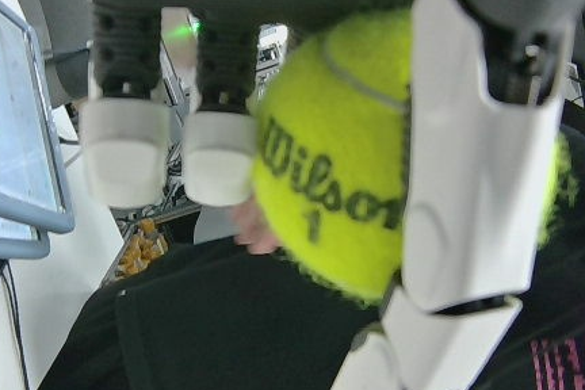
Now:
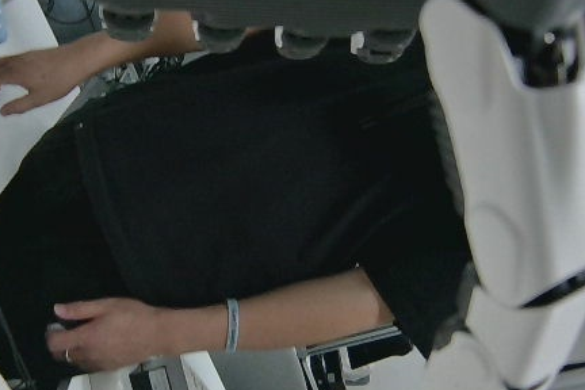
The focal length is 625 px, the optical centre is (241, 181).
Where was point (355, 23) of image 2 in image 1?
on the gripper
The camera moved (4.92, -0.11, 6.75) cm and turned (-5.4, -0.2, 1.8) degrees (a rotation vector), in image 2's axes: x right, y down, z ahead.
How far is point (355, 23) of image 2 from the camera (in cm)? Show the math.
Same point in image 1: it moves with the camera, so can't triangulate
Depth by eye ≈ 10.3 cm
